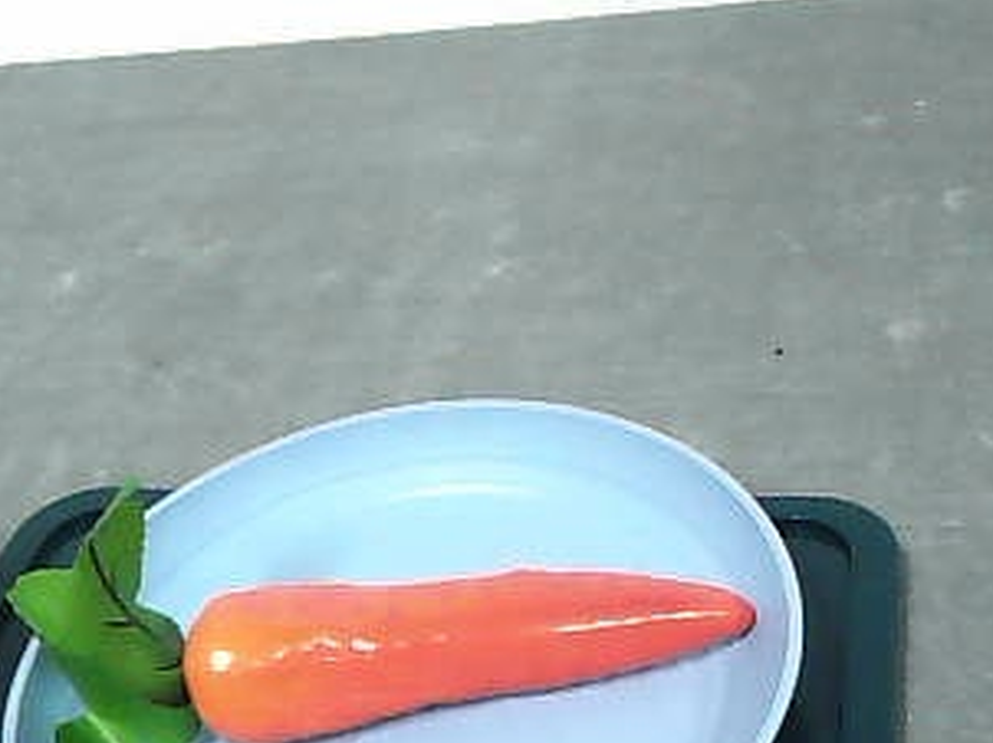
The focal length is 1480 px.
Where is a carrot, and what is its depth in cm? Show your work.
Pixel: (290, 662)
Edge pixels: (185, 682), (685, 580)
Span in pixels = √((685 − 185)² + (682 − 580)²) = 510 px
Real span ≈ 12.3 cm
Distance = focal length × real span / span in pixels = 1480 × 12.3 / 510 = 35.7 cm
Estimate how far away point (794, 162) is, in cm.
56.9
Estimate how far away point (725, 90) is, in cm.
62.5
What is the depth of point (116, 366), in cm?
54.3
